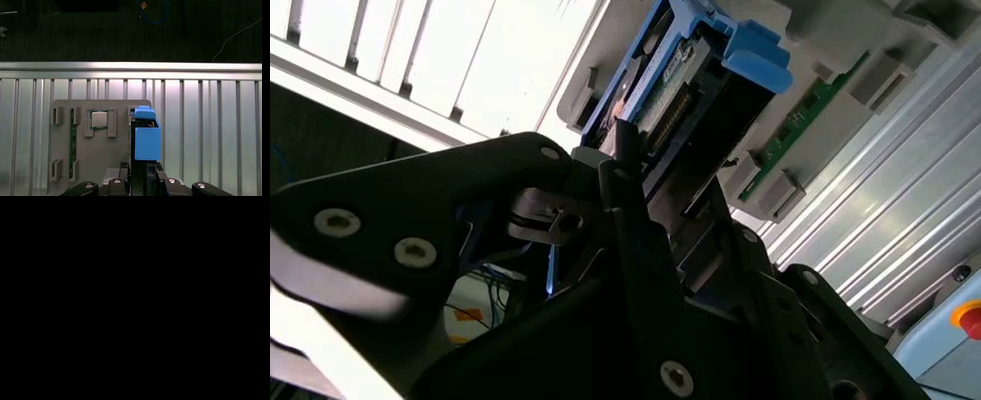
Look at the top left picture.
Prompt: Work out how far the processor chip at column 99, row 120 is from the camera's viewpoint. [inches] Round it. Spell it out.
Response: Thirteen inches

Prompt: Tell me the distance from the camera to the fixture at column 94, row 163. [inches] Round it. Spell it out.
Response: Thirteen inches

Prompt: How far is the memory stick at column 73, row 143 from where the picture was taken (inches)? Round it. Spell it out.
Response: Thirteen inches

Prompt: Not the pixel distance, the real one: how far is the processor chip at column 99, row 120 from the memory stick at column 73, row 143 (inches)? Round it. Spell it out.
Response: Three inches

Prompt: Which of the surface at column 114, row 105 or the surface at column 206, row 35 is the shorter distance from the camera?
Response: The surface at column 114, row 105

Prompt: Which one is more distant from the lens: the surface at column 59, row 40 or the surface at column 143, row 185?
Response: The surface at column 59, row 40

